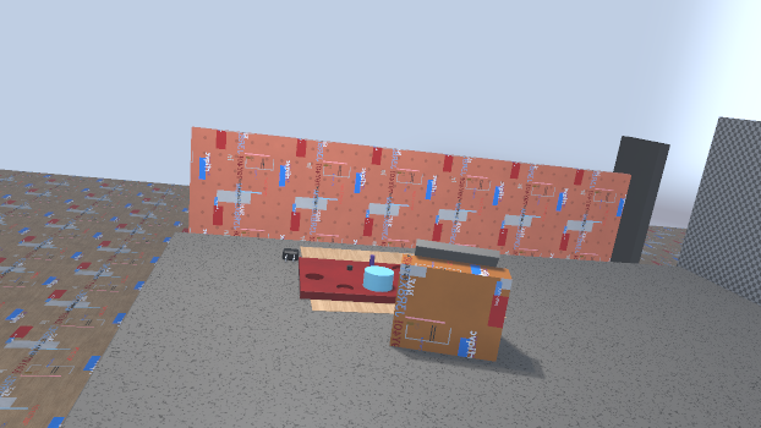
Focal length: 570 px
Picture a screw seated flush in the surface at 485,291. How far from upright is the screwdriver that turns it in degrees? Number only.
90
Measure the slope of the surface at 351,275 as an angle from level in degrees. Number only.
1
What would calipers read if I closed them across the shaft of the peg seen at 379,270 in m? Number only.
0.04
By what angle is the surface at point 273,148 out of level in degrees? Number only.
90
